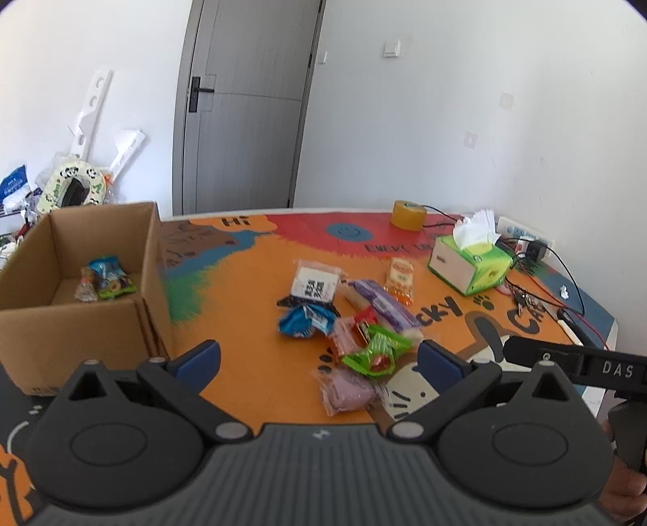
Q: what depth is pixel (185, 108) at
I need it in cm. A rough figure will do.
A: Roughly 150 centimeters from the viewpoint.
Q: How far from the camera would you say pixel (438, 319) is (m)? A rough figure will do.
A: Close to 0.38 meters.
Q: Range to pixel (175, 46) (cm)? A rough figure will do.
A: 125 centimeters from the camera.
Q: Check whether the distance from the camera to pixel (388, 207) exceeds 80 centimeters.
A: Yes
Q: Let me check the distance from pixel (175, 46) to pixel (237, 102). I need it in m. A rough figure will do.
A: About 0.57 meters, straight-line.
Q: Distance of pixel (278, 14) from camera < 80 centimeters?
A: No
